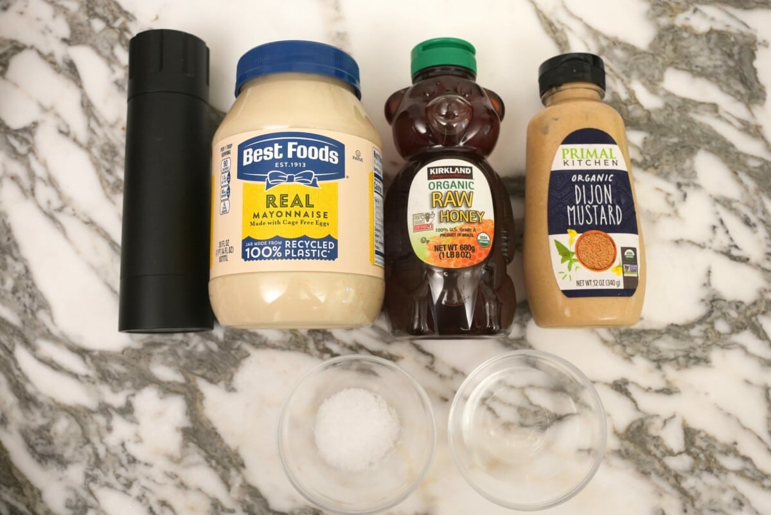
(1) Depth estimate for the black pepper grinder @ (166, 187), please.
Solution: about 63.6 cm
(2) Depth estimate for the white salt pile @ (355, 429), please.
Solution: about 63.1 cm
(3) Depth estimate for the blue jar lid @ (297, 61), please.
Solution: about 61.4 cm
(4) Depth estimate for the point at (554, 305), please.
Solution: about 63.2 cm
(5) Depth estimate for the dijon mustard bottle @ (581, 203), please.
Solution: about 63.3 cm
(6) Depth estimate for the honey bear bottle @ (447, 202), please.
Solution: about 61.4 cm
